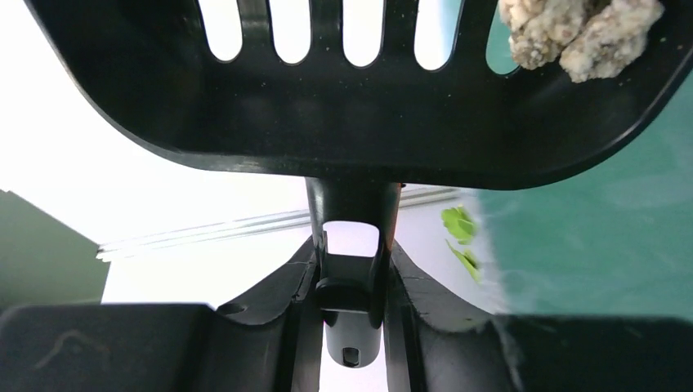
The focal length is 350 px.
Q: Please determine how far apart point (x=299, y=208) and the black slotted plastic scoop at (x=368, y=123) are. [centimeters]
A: ~72.9 cm
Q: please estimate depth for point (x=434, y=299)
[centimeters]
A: ~8.2 cm
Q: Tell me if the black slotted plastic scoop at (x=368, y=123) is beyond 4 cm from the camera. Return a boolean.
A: true
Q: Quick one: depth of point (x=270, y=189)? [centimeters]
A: ~72.7 cm
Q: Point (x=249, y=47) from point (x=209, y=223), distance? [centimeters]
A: ~79.0 cm
